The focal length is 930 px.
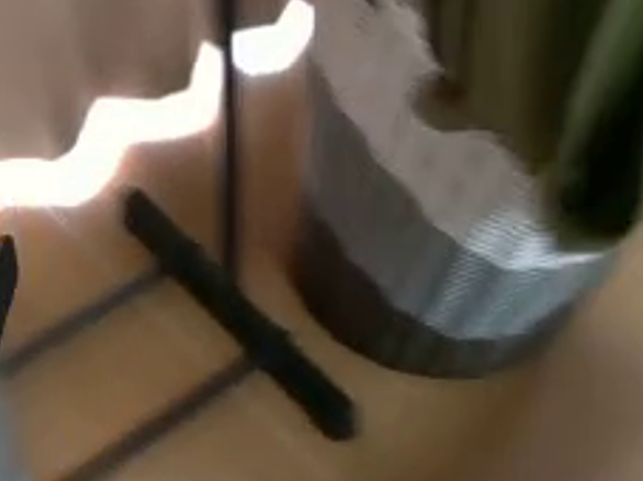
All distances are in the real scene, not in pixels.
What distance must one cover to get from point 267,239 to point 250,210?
0.161 feet

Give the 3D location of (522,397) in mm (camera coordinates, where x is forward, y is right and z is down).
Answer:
(1010, 219, 172)

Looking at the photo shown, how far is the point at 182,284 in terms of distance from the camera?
1049mm

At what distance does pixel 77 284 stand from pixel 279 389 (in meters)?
0.263

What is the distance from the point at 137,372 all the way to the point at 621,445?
524 mm

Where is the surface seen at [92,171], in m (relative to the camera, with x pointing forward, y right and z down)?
(1.129, -0.282, -0.085)

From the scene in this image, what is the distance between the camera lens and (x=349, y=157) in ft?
2.691

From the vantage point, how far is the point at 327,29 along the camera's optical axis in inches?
30.68

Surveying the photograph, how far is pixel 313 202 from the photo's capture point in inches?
36.66

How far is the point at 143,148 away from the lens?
116.5cm

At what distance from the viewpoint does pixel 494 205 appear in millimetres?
701

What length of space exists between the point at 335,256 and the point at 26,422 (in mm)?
362

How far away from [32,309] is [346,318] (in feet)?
1.149

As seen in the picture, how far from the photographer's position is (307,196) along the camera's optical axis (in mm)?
938

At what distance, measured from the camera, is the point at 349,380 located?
100.2 centimetres

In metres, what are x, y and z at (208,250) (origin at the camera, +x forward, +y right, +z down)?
(1.100, -0.136, 0.012)

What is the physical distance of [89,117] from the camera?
43.34 inches
